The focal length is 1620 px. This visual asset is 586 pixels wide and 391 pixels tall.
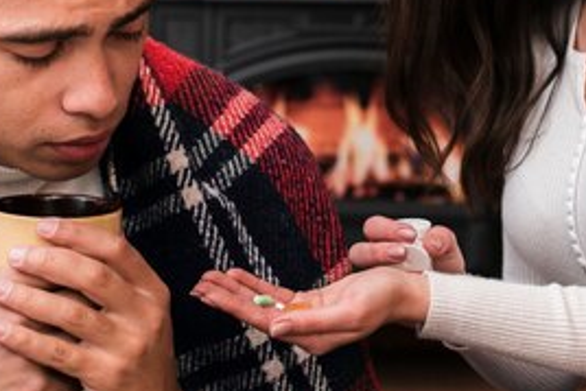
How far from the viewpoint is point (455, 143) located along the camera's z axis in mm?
1643

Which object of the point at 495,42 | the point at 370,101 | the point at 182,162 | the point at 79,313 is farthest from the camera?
the point at 370,101

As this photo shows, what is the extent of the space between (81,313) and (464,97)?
25.9 inches

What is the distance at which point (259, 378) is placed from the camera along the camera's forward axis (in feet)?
4.45

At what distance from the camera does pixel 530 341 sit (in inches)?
49.7

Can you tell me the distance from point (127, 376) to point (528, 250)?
0.57m

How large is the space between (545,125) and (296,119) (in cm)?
178

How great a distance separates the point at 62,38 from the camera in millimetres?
1165

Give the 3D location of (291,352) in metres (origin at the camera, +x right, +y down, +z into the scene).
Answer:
(0.00, 0.13, 1.36)

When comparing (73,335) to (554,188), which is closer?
(73,335)

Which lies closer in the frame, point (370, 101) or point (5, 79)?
point (5, 79)

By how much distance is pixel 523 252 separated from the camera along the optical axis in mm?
1575

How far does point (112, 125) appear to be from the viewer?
4.00 feet

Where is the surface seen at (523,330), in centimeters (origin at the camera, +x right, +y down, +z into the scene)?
(18, 11, 126)

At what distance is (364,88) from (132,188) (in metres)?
2.03

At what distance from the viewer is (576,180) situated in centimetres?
146

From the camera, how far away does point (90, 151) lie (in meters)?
1.23

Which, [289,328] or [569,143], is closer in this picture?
[289,328]

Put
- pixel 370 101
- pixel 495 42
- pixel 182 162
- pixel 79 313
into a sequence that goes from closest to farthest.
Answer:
pixel 79 313 → pixel 182 162 → pixel 495 42 → pixel 370 101

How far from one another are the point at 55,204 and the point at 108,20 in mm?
153

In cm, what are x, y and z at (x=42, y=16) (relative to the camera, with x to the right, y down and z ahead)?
(-18, -13, 115)

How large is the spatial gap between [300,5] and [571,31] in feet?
5.35

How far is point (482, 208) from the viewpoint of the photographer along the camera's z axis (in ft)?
5.31
